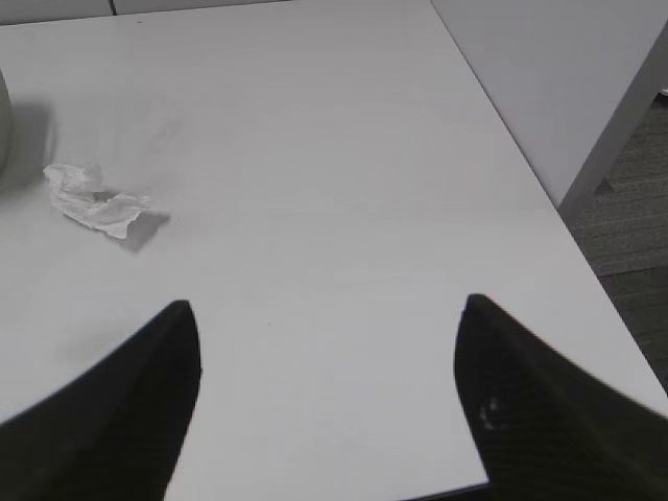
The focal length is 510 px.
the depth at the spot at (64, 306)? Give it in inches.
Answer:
about 14.8 in
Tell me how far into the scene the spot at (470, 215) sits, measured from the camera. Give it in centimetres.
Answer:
about 43.8 cm
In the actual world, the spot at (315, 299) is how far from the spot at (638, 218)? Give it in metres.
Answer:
about 1.308 m
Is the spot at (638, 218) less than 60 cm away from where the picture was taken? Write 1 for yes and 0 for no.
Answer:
0
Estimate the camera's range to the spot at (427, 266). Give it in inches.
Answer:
about 15.9 in
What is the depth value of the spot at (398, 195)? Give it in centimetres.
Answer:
about 45.0 cm
